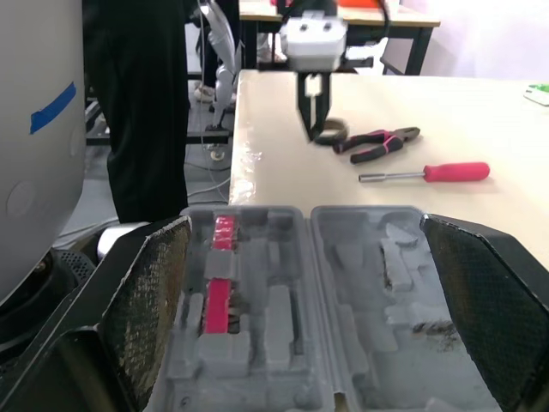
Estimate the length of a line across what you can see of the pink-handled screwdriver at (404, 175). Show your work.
True size ~ 15.8 cm
Edges: (358, 178), (489, 170)
Size in pixels = sqrt((489 - 358)**2 + (178 - 170)**2) = 131 px
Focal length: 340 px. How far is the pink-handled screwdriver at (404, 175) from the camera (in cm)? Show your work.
Distance from the camera = focal length * true size / size in pixels = 340 * 15.8 / 131 = 41.0 cm
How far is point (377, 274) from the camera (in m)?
0.288
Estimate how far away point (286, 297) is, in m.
0.263
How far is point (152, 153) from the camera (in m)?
0.869
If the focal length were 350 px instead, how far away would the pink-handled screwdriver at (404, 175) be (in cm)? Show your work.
Distance from the camera = focal length * true size / size in pixels = 350 * 15.8 / 131 = 42.2 cm
